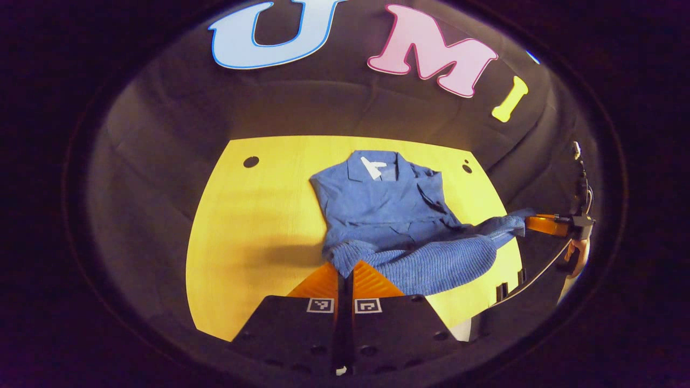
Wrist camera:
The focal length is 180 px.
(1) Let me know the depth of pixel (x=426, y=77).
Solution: 33.4 centimetres
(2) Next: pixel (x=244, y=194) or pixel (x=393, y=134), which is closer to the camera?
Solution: Pixel (x=244, y=194)
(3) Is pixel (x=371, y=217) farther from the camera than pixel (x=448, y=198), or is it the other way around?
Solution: Pixel (x=448, y=198)
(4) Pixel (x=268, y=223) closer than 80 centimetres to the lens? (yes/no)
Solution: Yes
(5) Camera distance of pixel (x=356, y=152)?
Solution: 56.2 centimetres
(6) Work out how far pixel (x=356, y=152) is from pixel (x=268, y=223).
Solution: 37.5 centimetres
